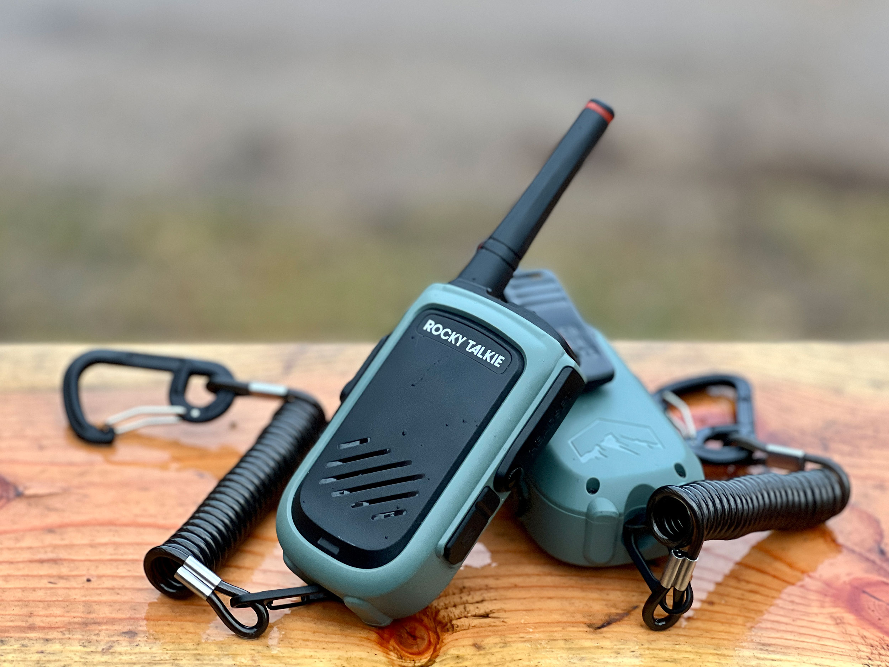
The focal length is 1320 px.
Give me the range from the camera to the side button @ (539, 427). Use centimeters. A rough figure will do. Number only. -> 38
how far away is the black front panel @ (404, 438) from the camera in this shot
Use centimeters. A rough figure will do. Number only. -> 38
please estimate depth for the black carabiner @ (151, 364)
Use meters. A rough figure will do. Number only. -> 0.47
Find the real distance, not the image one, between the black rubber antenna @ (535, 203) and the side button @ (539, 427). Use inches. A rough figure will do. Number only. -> 3
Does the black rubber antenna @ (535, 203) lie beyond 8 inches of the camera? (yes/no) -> Yes
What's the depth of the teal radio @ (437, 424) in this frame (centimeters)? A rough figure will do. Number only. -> 38
